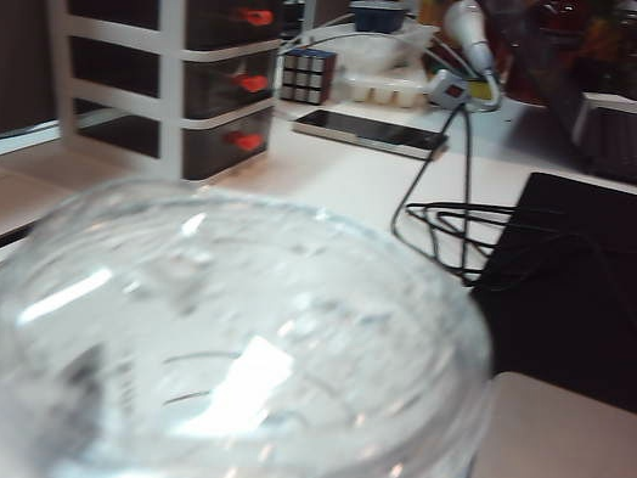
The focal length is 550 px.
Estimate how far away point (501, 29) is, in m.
0.55
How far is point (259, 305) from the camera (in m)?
0.32
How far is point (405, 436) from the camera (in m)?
0.24
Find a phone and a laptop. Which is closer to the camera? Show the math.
Phone: pixel (395, 139), depth: about 59.2 cm
Laptop: pixel (603, 133), depth: about 66.0 cm
Depths: 59.2 < 66.0
Closer: phone
